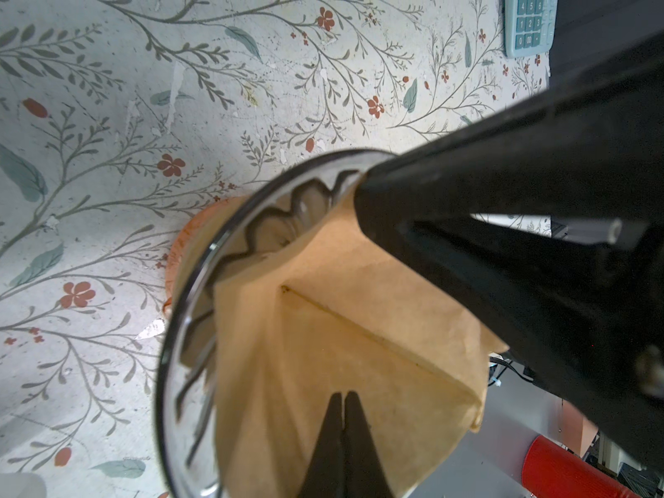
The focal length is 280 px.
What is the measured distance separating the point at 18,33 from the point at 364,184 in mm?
197

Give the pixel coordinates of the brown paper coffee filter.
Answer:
(333,328)

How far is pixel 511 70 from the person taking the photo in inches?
14.68

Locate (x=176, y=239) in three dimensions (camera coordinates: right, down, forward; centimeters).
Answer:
(-10.2, -0.6, 18.8)

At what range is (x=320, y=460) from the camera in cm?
6.7

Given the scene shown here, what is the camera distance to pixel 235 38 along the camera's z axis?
195mm

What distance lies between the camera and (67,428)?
0.567 ft

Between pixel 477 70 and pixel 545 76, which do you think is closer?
pixel 477 70

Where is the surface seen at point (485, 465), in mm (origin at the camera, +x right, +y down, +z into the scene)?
(263, 345, 465)

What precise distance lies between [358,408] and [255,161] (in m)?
0.178

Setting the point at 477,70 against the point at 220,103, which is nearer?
the point at 220,103

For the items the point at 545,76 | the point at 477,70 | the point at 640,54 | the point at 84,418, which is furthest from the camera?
the point at 545,76

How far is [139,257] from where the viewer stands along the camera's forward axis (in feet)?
0.595

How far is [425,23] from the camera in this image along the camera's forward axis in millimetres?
283

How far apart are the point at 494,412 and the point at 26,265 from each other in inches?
23.21

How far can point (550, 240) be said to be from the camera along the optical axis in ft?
0.233

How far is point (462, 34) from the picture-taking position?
0.313 m

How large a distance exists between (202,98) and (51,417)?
20.1 centimetres

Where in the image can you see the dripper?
[185,328]
